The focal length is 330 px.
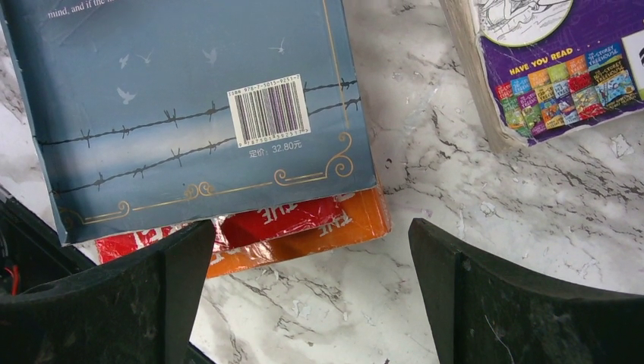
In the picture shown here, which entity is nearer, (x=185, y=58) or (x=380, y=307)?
(x=185, y=58)

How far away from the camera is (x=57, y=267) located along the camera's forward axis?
294 mm

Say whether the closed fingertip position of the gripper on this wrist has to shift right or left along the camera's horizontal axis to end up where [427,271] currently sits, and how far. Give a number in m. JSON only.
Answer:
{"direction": "right", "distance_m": 0.046}

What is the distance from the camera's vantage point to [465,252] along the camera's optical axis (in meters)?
0.099

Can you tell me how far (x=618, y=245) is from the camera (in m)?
0.169

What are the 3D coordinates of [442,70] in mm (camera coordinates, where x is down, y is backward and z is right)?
(-64, -182, 66)

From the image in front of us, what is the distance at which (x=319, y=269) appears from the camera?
0.728 ft

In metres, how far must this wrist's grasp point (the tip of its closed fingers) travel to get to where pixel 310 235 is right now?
0.018

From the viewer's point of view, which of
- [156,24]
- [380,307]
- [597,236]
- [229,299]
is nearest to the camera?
[156,24]

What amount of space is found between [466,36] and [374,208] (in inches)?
3.63

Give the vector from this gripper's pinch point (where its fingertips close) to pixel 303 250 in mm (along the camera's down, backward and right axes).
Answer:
(15, -18, -4)

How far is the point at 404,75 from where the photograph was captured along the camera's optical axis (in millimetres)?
189

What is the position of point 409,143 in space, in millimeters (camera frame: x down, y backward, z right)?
(-24, -193, 50)

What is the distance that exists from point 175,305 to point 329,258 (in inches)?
4.84

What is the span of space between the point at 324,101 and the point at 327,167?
0.026 meters

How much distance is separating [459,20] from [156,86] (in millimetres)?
142

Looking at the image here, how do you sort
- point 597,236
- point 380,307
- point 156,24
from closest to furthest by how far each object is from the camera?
point 156,24 → point 597,236 → point 380,307

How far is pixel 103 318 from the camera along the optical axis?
0.240 ft

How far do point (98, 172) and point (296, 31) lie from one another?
10.4 cm

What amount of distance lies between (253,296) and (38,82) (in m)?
0.176

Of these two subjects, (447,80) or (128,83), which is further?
(447,80)

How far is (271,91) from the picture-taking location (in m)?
0.129

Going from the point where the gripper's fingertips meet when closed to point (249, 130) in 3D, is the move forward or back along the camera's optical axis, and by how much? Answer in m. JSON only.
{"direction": "back", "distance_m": 0.018}

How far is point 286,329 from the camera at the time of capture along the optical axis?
23.6 cm

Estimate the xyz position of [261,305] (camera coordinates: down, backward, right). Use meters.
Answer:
(0.088, -0.240, -0.046)

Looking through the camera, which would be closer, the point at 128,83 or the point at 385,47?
the point at 128,83

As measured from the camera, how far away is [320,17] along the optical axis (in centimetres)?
12.4
